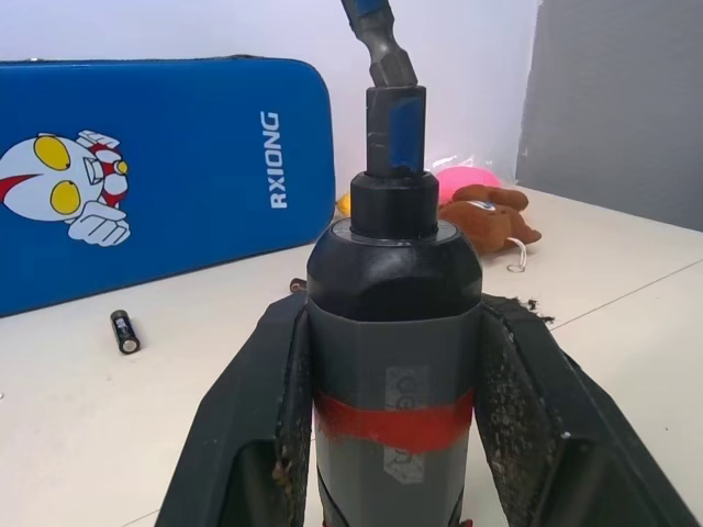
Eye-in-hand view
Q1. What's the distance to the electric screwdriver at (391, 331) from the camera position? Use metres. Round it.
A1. Looks like 0.08m.

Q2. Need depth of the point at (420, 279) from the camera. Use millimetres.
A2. Somewhere near 75mm.

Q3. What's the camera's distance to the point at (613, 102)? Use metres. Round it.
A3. It's 0.64m away.

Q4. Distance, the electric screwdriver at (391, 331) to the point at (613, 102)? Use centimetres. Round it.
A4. Approximately 73cm.

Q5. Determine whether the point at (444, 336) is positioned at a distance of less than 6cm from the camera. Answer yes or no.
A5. no

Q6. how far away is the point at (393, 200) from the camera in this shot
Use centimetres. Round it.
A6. 8cm, roughly.

